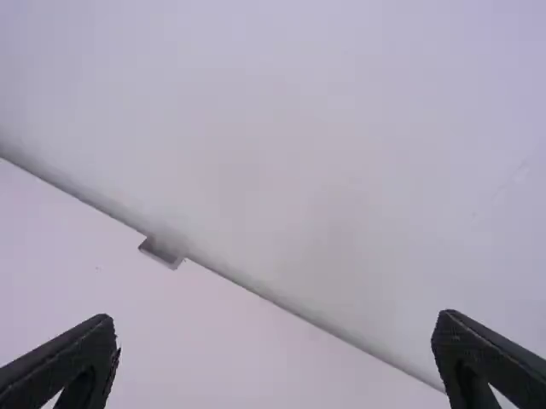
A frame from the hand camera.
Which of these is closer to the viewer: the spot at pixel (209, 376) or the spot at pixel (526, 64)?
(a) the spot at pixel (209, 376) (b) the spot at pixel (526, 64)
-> b
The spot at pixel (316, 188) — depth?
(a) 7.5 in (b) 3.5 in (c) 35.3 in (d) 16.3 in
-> d
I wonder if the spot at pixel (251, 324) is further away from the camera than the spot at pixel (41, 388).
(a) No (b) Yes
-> b
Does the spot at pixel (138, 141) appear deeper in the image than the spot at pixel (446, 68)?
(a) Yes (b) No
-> a
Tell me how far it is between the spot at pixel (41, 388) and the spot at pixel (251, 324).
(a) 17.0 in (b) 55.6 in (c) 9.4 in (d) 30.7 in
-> a
